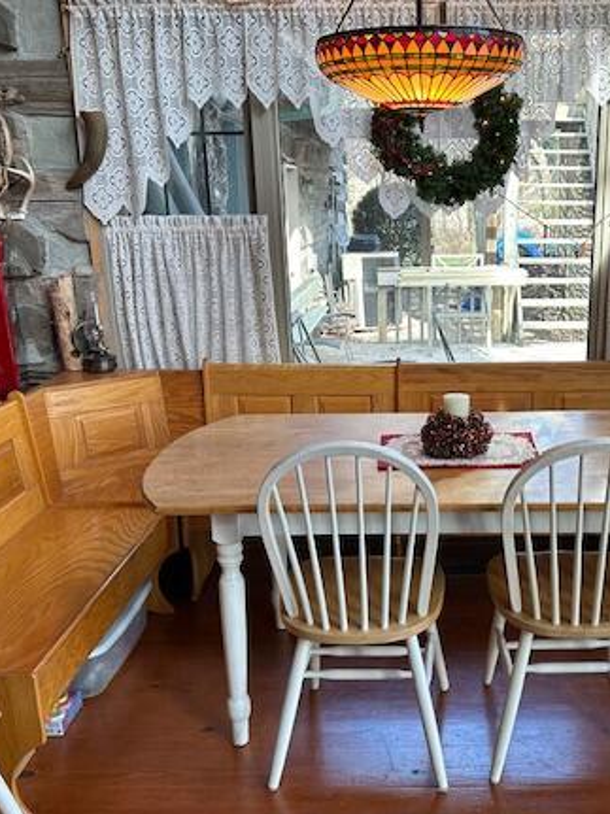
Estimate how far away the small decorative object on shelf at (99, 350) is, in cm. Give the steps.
Edges: (89, 320), (101, 373)
Actual size ≈ 21.1 cm
Apparent size = sqrt((101 - 89)^2 + (373 - 320)^2) = 54 px
Focal length ≈ 850 px
Depth = focal length * actual size / apparent size = 850 * 21.1 / 54 = 332.1 cm
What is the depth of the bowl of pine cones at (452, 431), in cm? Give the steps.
Edges: (419, 433), (493, 433)
Actual size ≈ 20.6 cm
Apparent size = 493 - 419 = 74 px
Depth = focal length * actual size / apparent size = 850 * 20.6 / 74 = 236.6 cm
